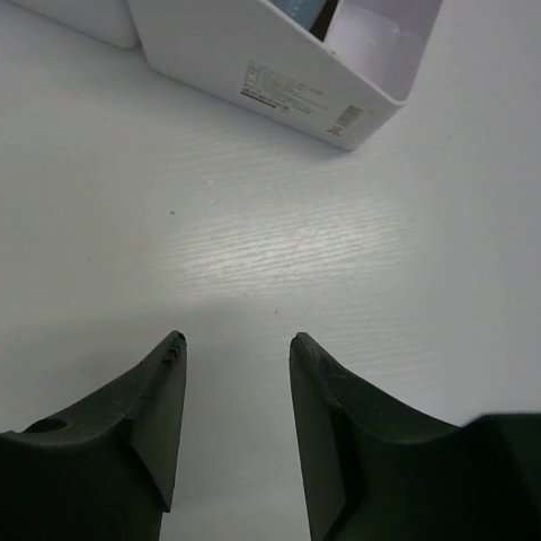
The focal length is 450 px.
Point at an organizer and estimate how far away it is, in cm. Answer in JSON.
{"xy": [272, 62], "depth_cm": 20.7}
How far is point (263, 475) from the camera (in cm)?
25.9
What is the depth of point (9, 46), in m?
0.261
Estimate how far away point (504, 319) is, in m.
0.275
